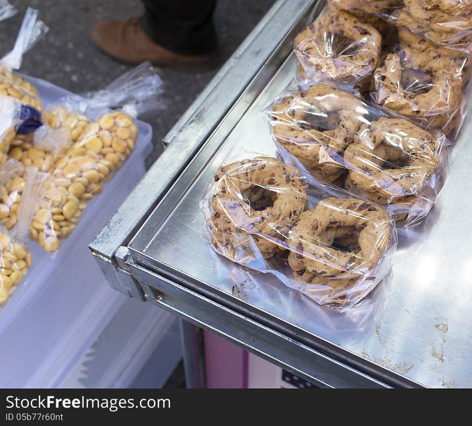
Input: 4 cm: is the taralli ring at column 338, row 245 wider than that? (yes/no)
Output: Yes
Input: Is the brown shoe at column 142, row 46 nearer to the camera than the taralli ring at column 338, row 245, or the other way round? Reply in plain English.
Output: Of the taralli ring at column 338, row 245 and the brown shoe at column 142, row 46, the shallower in depth is the taralli ring.
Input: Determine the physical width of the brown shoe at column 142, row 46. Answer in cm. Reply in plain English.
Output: The estimated width of the brown shoe at column 142, row 46 is 8.5 cm.
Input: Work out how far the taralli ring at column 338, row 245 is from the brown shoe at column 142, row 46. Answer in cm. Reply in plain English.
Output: In the real scene, the taralli ring at column 338, row 245 and the brown shoe at column 142, row 46 are separated by 99.7 cm, point to point.
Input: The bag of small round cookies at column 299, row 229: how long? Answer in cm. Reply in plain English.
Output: The longest side of the bag of small round cookies at column 299, row 229 is approximately 17.8 cm.
